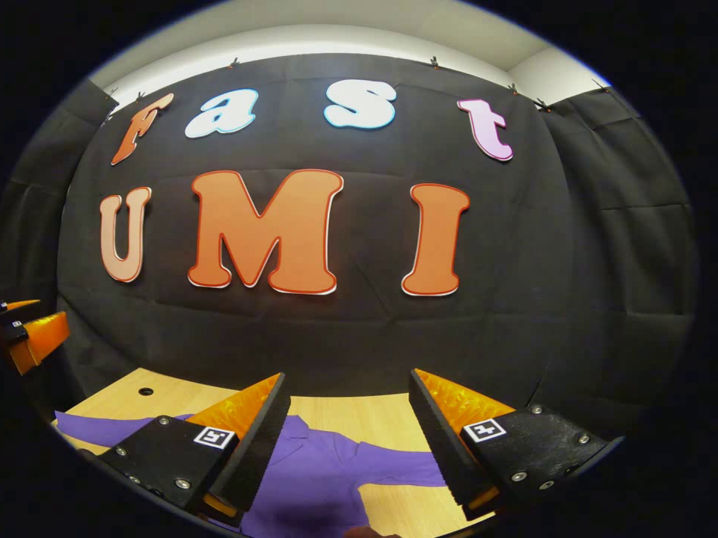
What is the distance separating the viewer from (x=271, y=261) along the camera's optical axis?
0.49 m

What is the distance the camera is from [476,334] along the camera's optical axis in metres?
0.65

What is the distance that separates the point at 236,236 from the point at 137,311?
432mm

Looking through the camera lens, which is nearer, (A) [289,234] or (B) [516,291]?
(A) [289,234]

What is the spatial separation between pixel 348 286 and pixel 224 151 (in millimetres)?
486

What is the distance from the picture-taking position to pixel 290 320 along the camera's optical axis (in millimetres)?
540

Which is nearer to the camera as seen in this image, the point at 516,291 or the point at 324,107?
the point at 324,107

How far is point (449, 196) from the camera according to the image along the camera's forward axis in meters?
0.55

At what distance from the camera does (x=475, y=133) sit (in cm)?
54.3

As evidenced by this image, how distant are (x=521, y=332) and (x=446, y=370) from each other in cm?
31.7

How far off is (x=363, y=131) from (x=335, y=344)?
0.61 meters

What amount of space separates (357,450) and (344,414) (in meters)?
0.17

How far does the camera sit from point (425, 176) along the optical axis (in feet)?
1.76

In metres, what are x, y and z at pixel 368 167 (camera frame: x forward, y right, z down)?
(0.508, 0.025, -0.267)

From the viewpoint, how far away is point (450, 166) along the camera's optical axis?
54.5 centimetres

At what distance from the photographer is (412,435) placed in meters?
0.45

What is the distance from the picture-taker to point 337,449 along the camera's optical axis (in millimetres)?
373

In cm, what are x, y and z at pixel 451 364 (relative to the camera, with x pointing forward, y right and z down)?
(66.5, 29.9, 33.7)

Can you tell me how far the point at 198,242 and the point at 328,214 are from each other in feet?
1.01

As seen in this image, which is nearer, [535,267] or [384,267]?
[384,267]

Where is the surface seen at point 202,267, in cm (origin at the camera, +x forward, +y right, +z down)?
(46.9, -36.0, -0.8)
